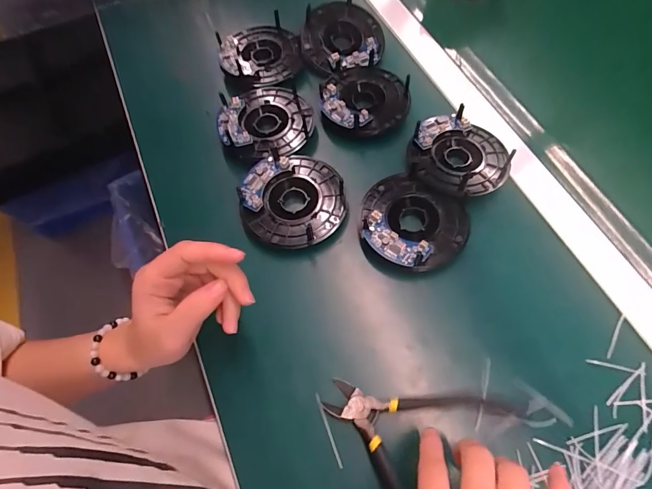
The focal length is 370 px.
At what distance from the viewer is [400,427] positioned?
28.8 cm

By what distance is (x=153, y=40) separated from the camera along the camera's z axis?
55.9 cm

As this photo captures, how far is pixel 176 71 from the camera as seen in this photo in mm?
584

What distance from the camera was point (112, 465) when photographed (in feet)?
0.736

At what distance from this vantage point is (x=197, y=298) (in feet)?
0.802

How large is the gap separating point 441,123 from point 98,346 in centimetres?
36.7

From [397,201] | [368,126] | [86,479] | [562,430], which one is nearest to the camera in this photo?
[86,479]

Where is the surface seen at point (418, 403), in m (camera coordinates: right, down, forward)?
(0.072, 0.124, 0.283)

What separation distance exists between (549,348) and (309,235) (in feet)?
0.745

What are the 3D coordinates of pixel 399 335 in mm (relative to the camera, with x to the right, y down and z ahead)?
(64, 79, 314)

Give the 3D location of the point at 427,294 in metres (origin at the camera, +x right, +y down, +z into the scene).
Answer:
(0.090, 0.044, 0.320)

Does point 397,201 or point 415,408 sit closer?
point 415,408

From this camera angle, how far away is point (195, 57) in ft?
1.883

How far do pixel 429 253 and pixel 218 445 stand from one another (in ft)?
0.936

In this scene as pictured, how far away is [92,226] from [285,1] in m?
1.003

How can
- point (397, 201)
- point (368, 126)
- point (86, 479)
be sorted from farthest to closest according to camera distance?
point (368, 126) > point (397, 201) > point (86, 479)

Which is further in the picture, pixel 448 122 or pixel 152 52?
pixel 152 52

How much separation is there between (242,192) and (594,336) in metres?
0.338

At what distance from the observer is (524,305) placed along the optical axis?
0.314 meters

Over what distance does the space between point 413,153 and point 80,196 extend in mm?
1063

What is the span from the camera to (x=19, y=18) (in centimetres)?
49.8

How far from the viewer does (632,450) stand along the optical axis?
26.5 centimetres
